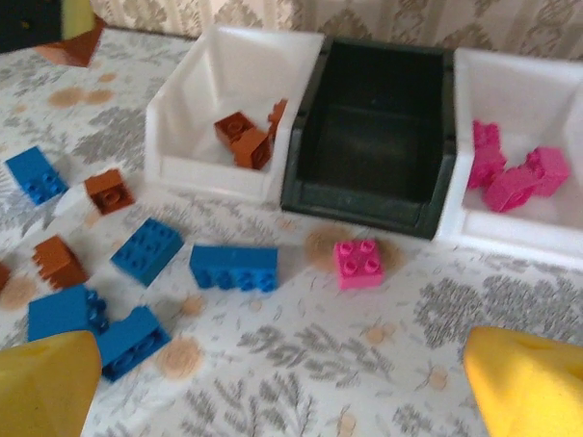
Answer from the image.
**Starting above the long blue brick at pixel <236, 267>, does the gripper need to move left in the image to reach the pink bricks?**
no

**If the pink bricks tows the long blue brick at pixel <236, 267> behind it, which way is the pair heading in the image, left or right?**
right

**Is the gripper's horizontal pixel coordinate smaller or larger than the pink square brick at pixel <358, 262>'s, when x is measured from the left edge of the camera image?**
smaller

**Which of the pink bricks or the long blue brick at pixel <236, 267> leaves more empty space between itself and the top of the image?**
the long blue brick

